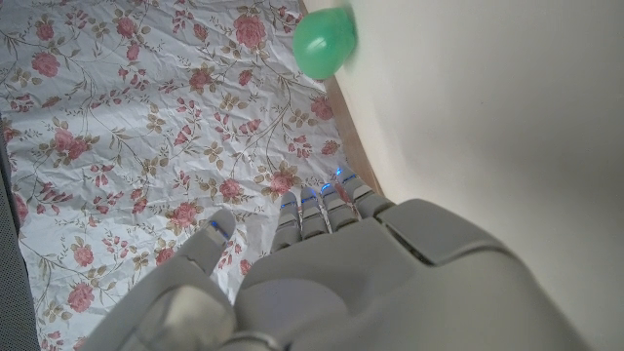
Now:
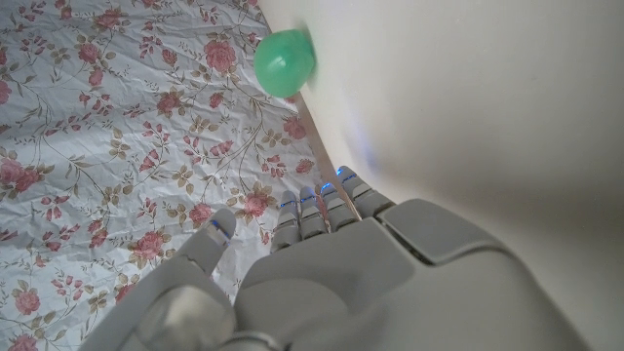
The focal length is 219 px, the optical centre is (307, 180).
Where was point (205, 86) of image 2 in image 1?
[234, 62]
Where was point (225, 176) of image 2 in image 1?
[253, 154]
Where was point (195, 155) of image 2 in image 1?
[225, 132]
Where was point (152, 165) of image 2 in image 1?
[185, 140]
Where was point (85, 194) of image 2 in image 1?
[127, 164]
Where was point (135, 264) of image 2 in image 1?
[171, 231]
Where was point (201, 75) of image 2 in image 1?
[231, 51]
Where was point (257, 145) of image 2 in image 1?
[285, 125]
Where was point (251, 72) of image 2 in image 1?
[279, 49]
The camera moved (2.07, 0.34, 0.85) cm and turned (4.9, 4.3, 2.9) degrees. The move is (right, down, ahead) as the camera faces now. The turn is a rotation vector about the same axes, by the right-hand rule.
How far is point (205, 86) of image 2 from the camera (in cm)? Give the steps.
Same point in image 1: (234, 62)
Lens distortion: small, but non-square pixels can throw off triangulation
Depth by eye ≈ 57.2 cm
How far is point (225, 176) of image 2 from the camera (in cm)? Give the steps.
Same point in image 1: (253, 154)
Lens distortion: small
Corrected for the turn = (253, 154) rotated by (-4.9, -4.3, -2.9) degrees = (235, 176)
Parallax in x = 235 - 225 = 10 px
Pixels from centre = 235 - 307 = -72 px
Depth = (focal length * move right - pixels from centre * move ahead) / parallax = (219 * 2.07 - (-72) * 0.85) / 10 = (453.33 - (-61.2)) / 10 = 514.53 / 10 = 51.5 cm
